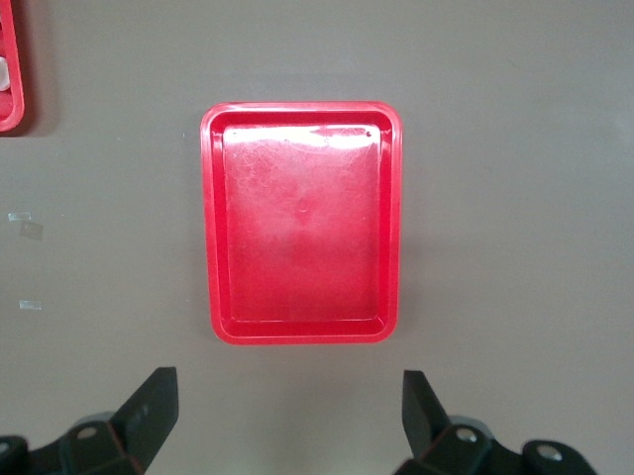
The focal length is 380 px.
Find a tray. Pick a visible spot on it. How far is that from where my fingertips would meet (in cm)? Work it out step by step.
Where the fingertips would meet: pixel (294, 378), depth ~ 16.4 cm
Tray: pixel (302, 175), depth ~ 53.7 cm
Ahead = object depth - fingertip depth = 53.7 - 16.4 = 37.3 cm
Right of the fingertips ~ -1.3 cm
Down from the fingertips ~ -14.9 cm
Distance = sqrt(ahead**2 + right**2 + down**2) = sqrt(37.3**2 + (-1.3)**2 + (-14.9)**2) = 40.2 cm
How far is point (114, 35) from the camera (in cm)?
50.5
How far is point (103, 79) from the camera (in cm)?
51.4
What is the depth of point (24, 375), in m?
0.581
